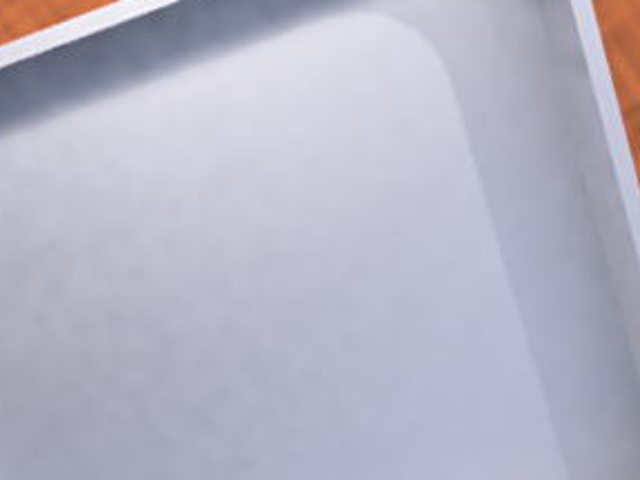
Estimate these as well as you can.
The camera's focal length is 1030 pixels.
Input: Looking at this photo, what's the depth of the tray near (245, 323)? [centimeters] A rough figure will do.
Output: 20 cm
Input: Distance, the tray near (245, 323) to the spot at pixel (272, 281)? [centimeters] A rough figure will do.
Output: 1 cm
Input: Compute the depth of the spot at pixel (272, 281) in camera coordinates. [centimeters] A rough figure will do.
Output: 20 cm
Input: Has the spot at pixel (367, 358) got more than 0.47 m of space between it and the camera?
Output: no
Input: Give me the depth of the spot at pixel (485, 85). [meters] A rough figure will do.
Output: 0.19 m
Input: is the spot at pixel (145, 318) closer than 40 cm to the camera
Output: yes
